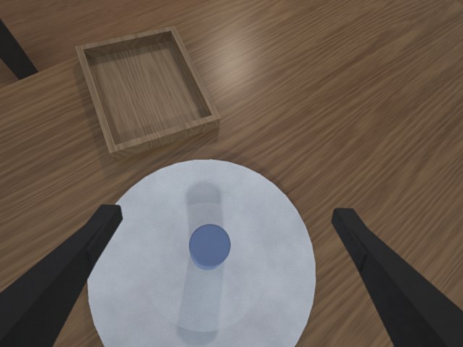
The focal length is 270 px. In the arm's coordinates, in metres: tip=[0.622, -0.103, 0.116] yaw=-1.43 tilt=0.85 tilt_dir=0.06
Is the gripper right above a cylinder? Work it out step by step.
Cylinder: at (209, 246)
Where the gripper would land if lowered straight down: (217, 239)
Offset right in the image ≈ -0.006 m
Offset up in the image ≈ -0.006 m
Image right, in the arm's axes = (cos(yaw), sin(yaw)) = (cos(-1.43), sin(-1.43)) = (0.140, -0.990)
Image up, in the arm's axes = (-sin(yaw), cos(yaw)) = (0.990, 0.140)
Move = offset right × image right + offset up × image up = -0.006 × (0.140, -0.990) + (-0.006) × (0.990, 0.140) = (-0.007, 0.005) m
Goal = tip + move = (0.622, -0.103) + (-0.007, 0.005) = (0.615, -0.098) m
Distance to move = √((-0.007)² + 0.005²) = 0.009 m
Lined up (within 0.02 m)? 0.009 < 0.02, so yes
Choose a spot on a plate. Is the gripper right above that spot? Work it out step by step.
Plate: at (189, 298)
Where the gripper would land if lowered straight down: (217, 239)
Offset right in the image ≈ -0.020 m
Offset up in the image ≈ -0.044 m
Image right, in the arm's axes = (cos(yaw), sin(yaw)) = (cos(-1.43), sin(-1.43)) = (0.140, -0.990)
Image up, in the arm's axes = (-sin(yaw), cos(yaw)) = (0.990, 0.140)
Move = offset right × image right + offset up × image up = -0.020 × (0.140, -0.990) + (-0.044) × (0.990, 0.140) = (-0.046, 0.014) m
Goal = tip + move = (0.622, -0.103) + (-0.046, 0.014) = (0.576, -0.089) m
Distance to move = √((-0.046)² + 0.014²) = 0.048 m
Lined up (within 0.02 m)? 0.048 ≥ 0.02, so no
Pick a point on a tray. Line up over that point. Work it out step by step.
Tray: at (146, 91)
Where the gripper would land if lowered straight down: (217, 239)
Offset right in the image ≈ -0.085 m
Offset up in the image ≈ 0.176 m
Image right, in the arm's axes = (cos(yaw), sin(yaw)) = (cos(-1.43), sin(-1.43)) = (0.140, -0.990)
Image up, in the arm's axes = (-sin(yaw), cos(yaw)) = (0.990, 0.140)
Move = offset right × image right + offset up × image up = -0.085 × (0.140, -0.990) + 0.176 × (0.990, 0.140) = (0.162, 0.109) m
Goal = tip + move = (0.622, -0.103) + (0.162, 0.109) = (0.784, 0.006) m
Distance to move = √(0.162² + 0.109²) = 0.195 m
Lined up already (within 0.02 m)? 0.195 ≥ 0.02, so no
